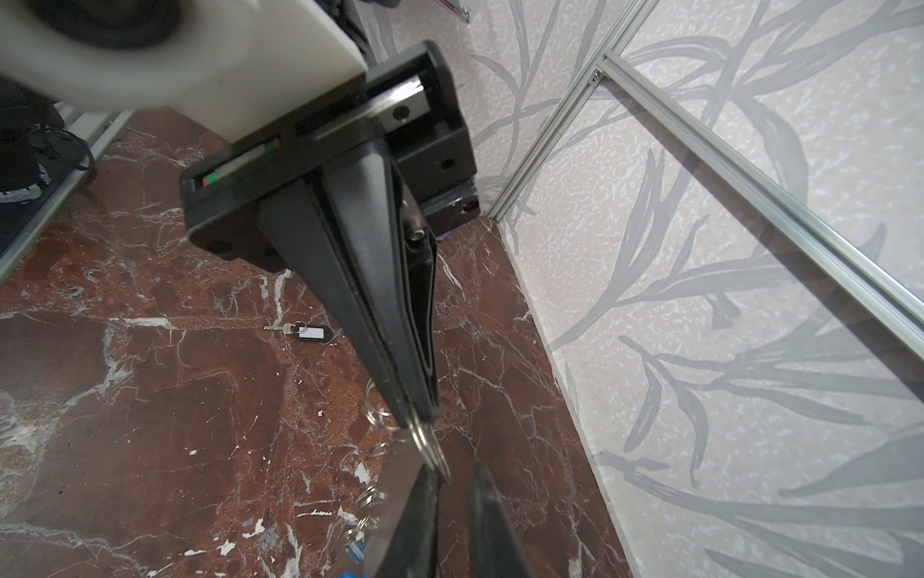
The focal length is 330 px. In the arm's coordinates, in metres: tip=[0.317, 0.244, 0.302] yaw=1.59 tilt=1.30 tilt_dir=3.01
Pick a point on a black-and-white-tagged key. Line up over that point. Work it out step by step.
Black-and-white-tagged key: pixel (311, 333)
Where the gripper would land: below the image
Error right in the image: about -0.046 m
Error up in the image: about 0.233 m
Image right, in the arm's axes = (cos(yaw), sin(yaw)) = (cos(1.59), sin(1.59)) = (-0.019, 1.000)
Image up, in the arm's axes = (-sin(yaw), cos(yaw)) = (-1.000, -0.019)
Move = error right * image right + error up * image up = -0.046 * (-0.019, 1.000) + 0.233 * (-1.000, -0.019) = (-0.232, -0.050) m
New position = tip + move = (0.317, 0.244) + (-0.232, -0.050) = (0.085, 0.194) m
Length of the move = sqrt((-0.232)^2 + (-0.050)^2) = 0.237 m
Lined up before moving (within 0.02 m)? 0.237 >= 0.02, so no
